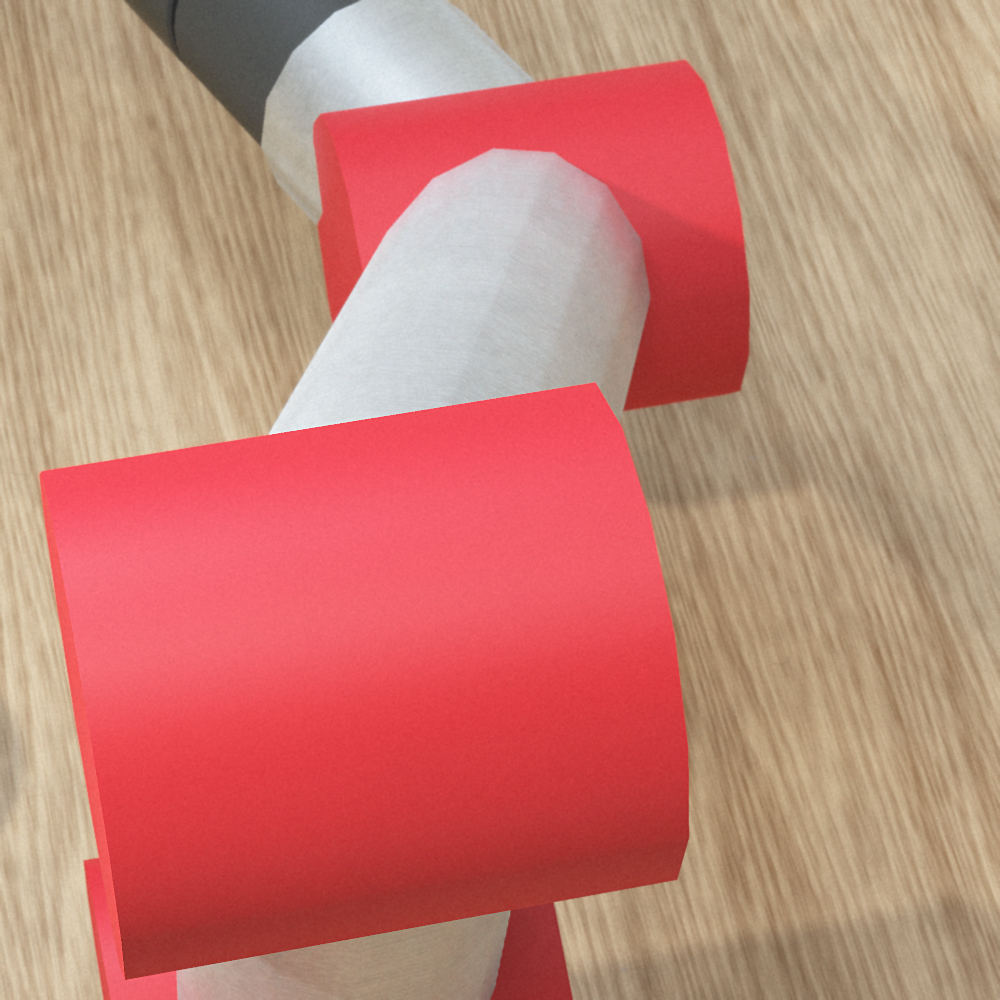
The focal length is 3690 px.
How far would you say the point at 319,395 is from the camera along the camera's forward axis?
0.64 meters

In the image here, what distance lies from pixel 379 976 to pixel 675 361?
25.5 cm

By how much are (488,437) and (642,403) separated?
29.8 centimetres

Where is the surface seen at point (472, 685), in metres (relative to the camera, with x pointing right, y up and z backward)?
(-0.004, -0.027, -0.536)

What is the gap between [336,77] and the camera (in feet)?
2.84

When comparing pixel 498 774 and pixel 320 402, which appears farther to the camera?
pixel 320 402

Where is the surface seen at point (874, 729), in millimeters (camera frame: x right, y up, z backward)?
(94, -58, -928)

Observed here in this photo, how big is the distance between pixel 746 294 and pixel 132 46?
0.32 m

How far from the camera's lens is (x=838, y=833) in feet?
2.98

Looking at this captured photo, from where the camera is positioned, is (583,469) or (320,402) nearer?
(583,469)

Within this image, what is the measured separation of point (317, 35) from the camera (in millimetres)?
874

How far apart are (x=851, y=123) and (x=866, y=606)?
178 millimetres

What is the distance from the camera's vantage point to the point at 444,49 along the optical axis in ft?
2.83

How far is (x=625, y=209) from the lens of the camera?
32.35 inches

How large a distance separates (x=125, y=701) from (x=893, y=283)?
0.53 m

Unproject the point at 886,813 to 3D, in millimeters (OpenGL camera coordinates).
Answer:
(96, -78, -912)

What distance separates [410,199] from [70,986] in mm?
209

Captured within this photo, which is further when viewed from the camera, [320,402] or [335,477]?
[320,402]

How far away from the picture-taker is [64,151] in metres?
1.06

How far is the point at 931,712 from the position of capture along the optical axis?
932 mm

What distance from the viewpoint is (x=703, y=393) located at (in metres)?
0.85
